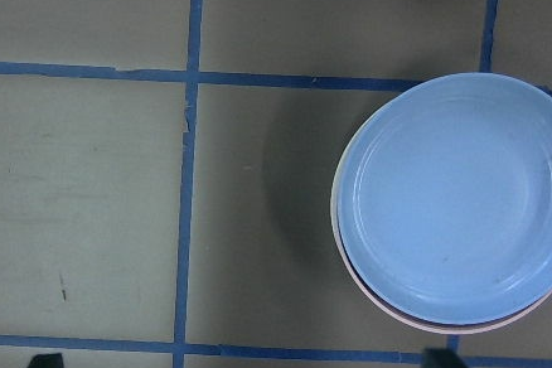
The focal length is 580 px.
Guess how far the blue plate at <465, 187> is from the lens.
492 millimetres

How far does the blue plate sit to either side of the jaws?
right by 214 millimetres

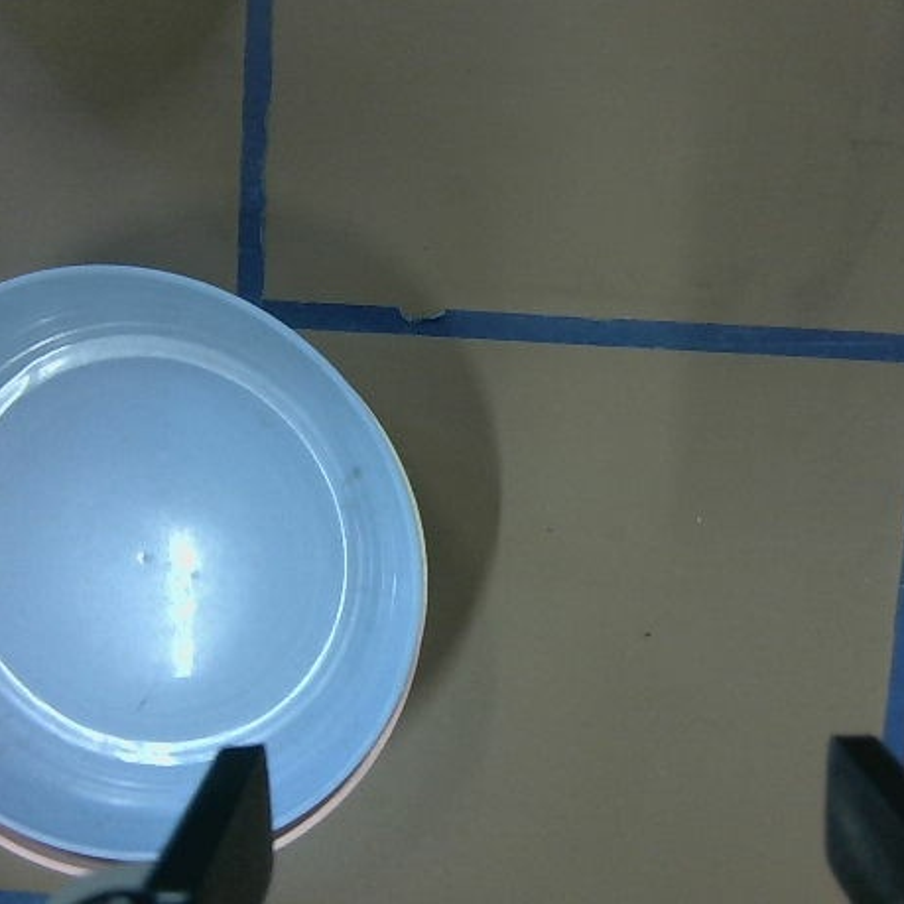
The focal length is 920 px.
Guess how far the blue plate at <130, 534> is from the lens.
337 millimetres

How far does the blue plate sit to either side of the jaws?
left by 139 millimetres

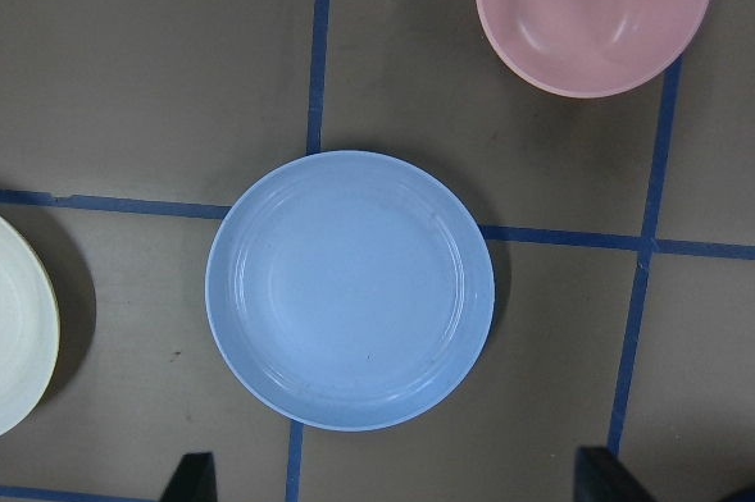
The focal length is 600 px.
Guess how far the pink plate at <585, 18> is from the lens.
391 millimetres

How far does the blue plate at <349, 278> sit to either side of the jaws?
left by 11 millimetres

